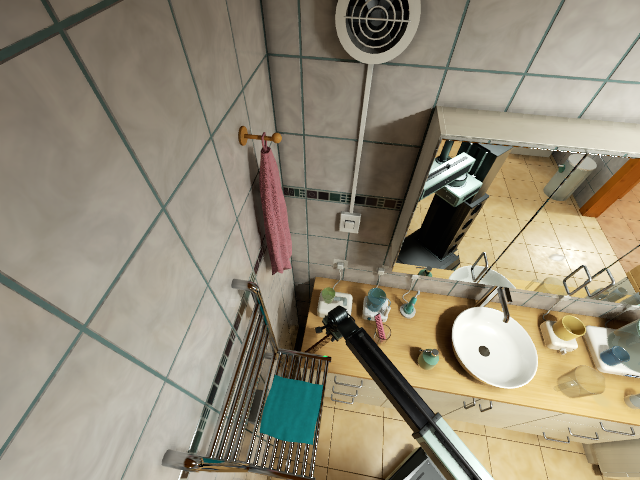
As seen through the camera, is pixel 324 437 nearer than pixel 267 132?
No

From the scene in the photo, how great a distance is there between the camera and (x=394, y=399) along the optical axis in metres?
1.006

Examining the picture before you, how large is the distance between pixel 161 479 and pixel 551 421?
76.08 inches

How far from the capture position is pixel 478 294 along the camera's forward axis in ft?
5.465

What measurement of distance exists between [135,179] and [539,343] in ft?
6.266

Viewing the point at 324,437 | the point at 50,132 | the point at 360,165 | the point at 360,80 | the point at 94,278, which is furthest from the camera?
the point at 324,437

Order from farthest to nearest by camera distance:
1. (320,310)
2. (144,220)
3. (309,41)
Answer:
1. (320,310)
2. (309,41)
3. (144,220)

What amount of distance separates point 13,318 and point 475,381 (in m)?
1.670

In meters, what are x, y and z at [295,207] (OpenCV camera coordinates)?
(-0.111, -0.147, 1.349)

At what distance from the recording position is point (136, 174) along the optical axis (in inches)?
16.31

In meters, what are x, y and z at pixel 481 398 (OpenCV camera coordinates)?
(0.762, 0.747, 1.410)

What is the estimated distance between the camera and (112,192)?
377 mm

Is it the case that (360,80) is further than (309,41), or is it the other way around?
(360,80)

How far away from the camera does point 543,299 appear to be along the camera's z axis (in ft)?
5.259

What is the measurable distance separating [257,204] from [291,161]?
11.08 inches

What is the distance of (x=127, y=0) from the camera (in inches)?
14.20

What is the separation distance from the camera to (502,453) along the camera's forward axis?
6.413ft

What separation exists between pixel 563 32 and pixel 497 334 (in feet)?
4.432

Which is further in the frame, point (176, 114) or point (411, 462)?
point (411, 462)

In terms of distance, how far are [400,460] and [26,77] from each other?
7.913 ft

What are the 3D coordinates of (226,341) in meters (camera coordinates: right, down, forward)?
(-0.265, 0.287, 0.847)

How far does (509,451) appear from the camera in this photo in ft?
6.435

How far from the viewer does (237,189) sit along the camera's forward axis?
779mm
